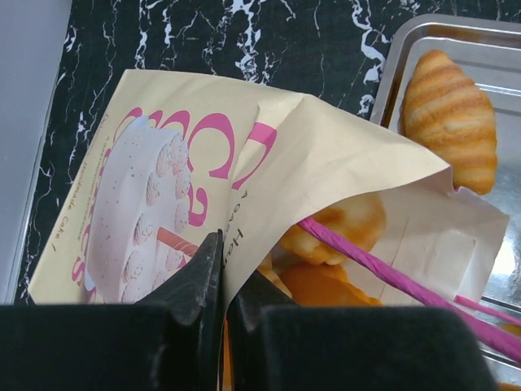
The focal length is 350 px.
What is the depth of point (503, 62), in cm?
33.8
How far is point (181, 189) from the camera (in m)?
0.164
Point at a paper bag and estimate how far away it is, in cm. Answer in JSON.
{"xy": [221, 154], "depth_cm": 15.4}
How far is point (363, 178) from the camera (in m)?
0.106
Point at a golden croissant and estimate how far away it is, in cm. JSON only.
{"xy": [448, 114], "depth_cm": 29.5}
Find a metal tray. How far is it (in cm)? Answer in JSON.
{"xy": [518, 59], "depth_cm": 33.5}
